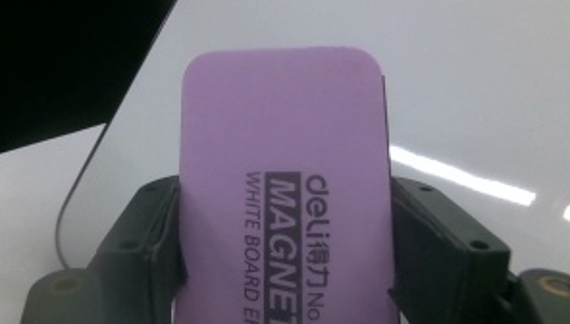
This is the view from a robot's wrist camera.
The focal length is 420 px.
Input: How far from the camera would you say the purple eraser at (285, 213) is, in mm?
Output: about 86 mm
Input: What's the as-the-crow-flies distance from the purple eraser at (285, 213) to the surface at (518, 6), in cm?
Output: about 13.7 cm
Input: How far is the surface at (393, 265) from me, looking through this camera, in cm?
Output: about 8.6 cm
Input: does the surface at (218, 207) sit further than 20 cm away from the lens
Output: no
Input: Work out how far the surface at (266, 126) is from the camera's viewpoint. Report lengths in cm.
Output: about 8.9 cm
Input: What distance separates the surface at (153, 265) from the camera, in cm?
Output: about 6.5 cm
